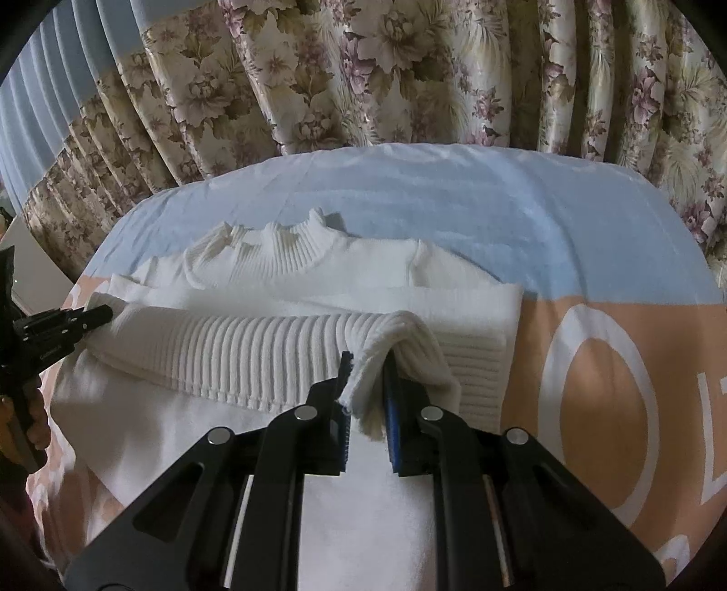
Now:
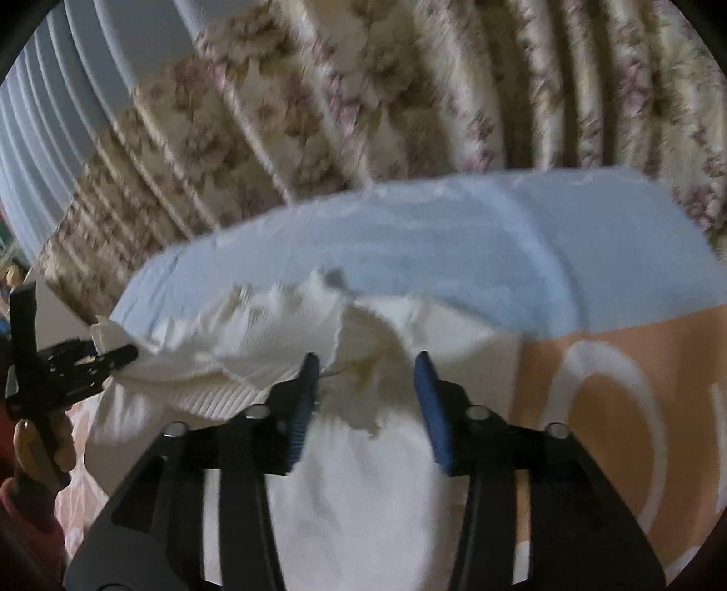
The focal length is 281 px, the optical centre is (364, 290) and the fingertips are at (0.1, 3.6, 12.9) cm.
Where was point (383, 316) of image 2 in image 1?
[383, 258]
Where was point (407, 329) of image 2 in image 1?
[408, 271]
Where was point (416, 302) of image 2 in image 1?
[419, 245]
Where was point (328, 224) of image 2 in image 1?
[329, 173]
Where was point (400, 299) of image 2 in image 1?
[402, 242]
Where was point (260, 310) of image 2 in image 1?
[251, 247]
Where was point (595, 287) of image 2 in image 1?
[593, 260]
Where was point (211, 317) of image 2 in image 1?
[197, 253]
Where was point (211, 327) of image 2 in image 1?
[197, 263]
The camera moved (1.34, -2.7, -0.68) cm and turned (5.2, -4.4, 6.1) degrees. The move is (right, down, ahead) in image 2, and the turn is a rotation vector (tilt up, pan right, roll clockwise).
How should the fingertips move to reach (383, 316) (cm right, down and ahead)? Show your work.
Match in image 1: (383, 258)
Lens distortion: small
Without the rotation = (383, 258) rotated by (-5.2, 4.4, -6.1) degrees = (402, 280)
Shift in y = 280 - 316 = -36 px
Pixels from centre = 280 - 290 = -10 px
Depth = (focal length * move down - pixels from centre * move ahead) / shift = (281 * (-2.7) - (-10) * (-0.68)) / (-36) = (-758.7 - 6.8) / (-36) = -765.5 / (-36) = 21.3 cm
Right of the camera = (x - centre x) * depth / focal length = (383 - 364) * 21.3 / 281 = 1.4 cm
Down from the camera = (y - centre y) * depth / focal length = (316 - 290) * 21.3 / 281 = 2.0 cm
Offset = (right, down, depth) - fingertips = (1.4, 2.0, 21.3) - (0.1, 3.6, 12.9) = (1.3, -1.6, 8.4) cm
Would the fingertips close on that exact spot? no
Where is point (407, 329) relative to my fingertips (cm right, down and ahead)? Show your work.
Match in image 1: (408, 271)
Lens distortion: small
Without the rotation = (408, 271) rotated by (-5.2, 4.4, -6.1) degrees = (429, 291)
Shift in y = 291 - 329 = -38 px
Pixels from centre = 291 - 290 = 1 px
Depth = (focal length * move down - pixels from centre * move ahead) / shift = (281 * (-2.7) - 1 * (-0.68)) / (-38) = (-758.7 - (-0.68)) / (-38) = -758.02 / (-38) = 19.9 cm
Right of the camera = (x - centre x) * depth / focal length = (407 - 364) * 19.9 / 281 = 3.0 cm
Down from the camera = (y - centre y) * depth / focal length = (329 - 290) * 19.9 / 281 = 2.8 cm
Offset = (right, down, depth) - fingertips = (3.0, 2.8, 19.9) - (0.1, 3.6, 12.9) = (2.9, -0.8, 7.0) cm
Would the fingertips close on that exact spot? no
